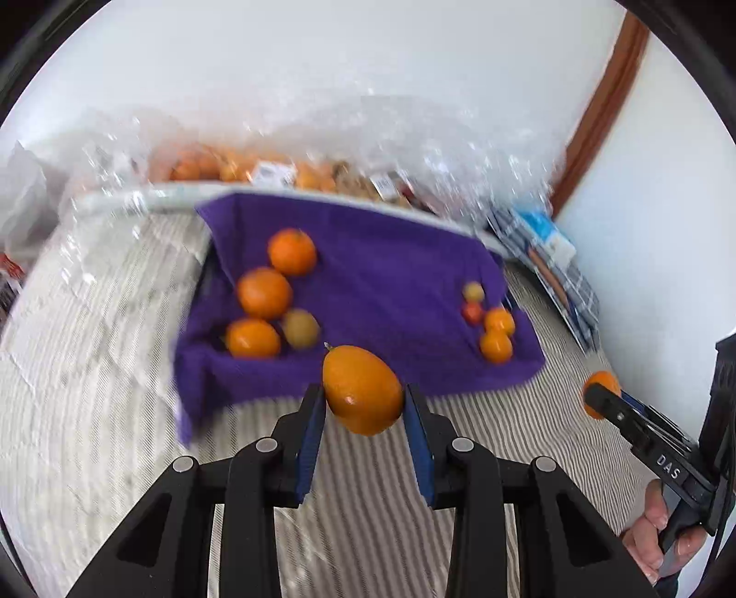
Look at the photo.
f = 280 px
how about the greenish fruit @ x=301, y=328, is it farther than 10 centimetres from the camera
Yes

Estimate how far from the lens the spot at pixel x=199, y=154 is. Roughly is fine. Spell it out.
Thirty centimetres

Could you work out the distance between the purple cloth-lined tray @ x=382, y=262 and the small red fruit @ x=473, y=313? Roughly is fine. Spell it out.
Eleven centimetres

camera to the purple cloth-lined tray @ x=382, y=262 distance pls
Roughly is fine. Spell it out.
Thirty centimetres

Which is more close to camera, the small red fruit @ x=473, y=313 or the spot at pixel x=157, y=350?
The spot at pixel x=157, y=350

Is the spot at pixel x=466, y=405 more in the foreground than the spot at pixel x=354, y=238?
Yes

